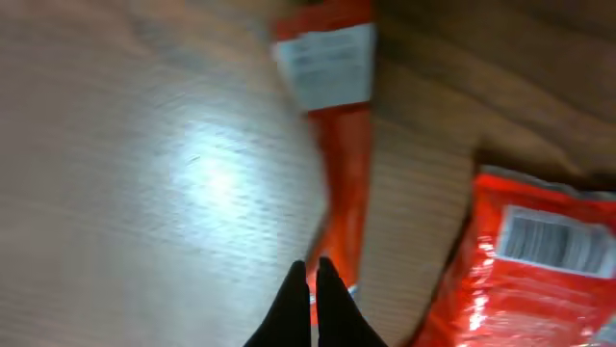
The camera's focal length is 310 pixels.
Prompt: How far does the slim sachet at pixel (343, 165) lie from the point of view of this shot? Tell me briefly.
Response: The slim sachet at pixel (343, 165) sits about 13.0cm away.

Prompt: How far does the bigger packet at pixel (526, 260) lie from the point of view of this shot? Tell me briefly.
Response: The bigger packet at pixel (526, 260) sits about 12.0cm away.

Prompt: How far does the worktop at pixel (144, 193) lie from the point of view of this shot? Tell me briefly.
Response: The worktop at pixel (144, 193) sits about 13.6cm away.

